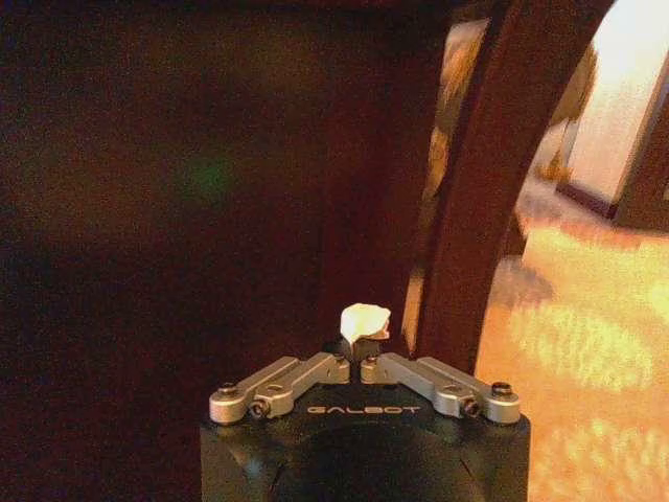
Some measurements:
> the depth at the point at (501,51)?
Approx. 11.8 in
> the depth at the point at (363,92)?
Approx. 26.7 in
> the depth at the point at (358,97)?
Approx. 26.9 in
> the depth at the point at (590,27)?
Approx. 11.2 in
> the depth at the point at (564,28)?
Approx. 11.2 in
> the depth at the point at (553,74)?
Approx. 12.1 in
